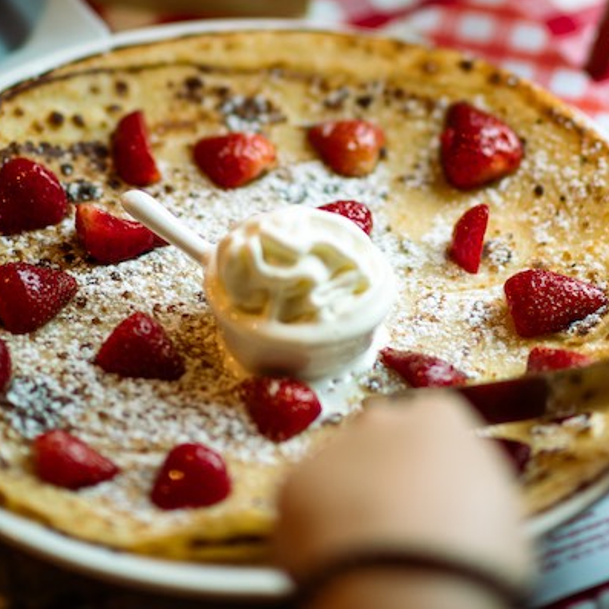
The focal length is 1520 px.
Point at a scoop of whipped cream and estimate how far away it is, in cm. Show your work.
Location: (298, 292)
Edge pixels: (204, 281), (391, 302)
Span in the image = √((391 − 204)² + (302 − 281)²) = 188 px
Physical span ≈ 6.8 cm
Distance from the camera = focal length × physical span ÷ span in the image = 1520 × 6.8 ÷ 188 = 55.0 cm
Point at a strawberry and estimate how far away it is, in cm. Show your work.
Location: (549, 301)
Edge pixels: (508, 302), (608, 299)
Span in the image = √((608 − 508)² + (302 − 299)²) = 100 px
Physical span ≈ 3.9 cm
Distance from the camera = focal length × physical span ÷ span in the image = 1520 × 3.9 ÷ 100 = 59.3 cm
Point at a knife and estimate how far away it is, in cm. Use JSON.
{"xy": [577, 387], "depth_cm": 52.5}
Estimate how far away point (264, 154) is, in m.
0.650
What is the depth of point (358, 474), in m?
0.426
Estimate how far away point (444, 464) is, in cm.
42.7
